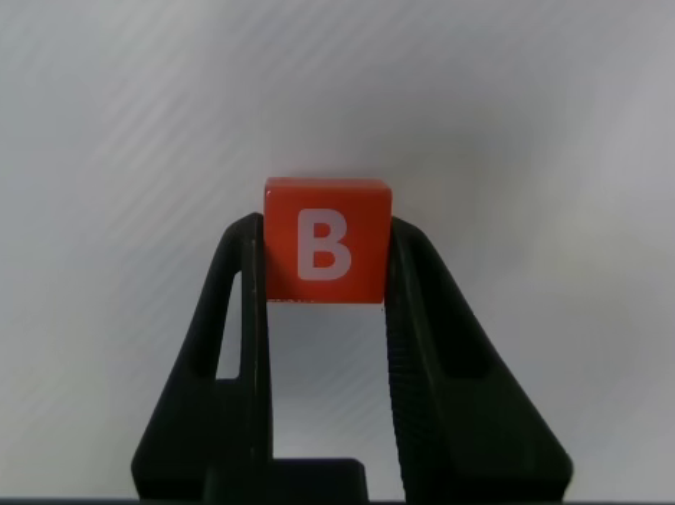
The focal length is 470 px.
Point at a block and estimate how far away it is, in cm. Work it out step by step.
Position in the image: (325, 213)
Edges: (265, 240), (387, 240)
Size in pixels = 387 - 265 = 122 px
Real size ≈ 3.0 cm
Distance = focal length × real size / size in pixels = 470 × 3.0 / 122 = 11.6 cm
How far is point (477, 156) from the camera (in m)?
0.138
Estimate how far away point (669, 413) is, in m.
0.169
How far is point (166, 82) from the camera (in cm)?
13.0
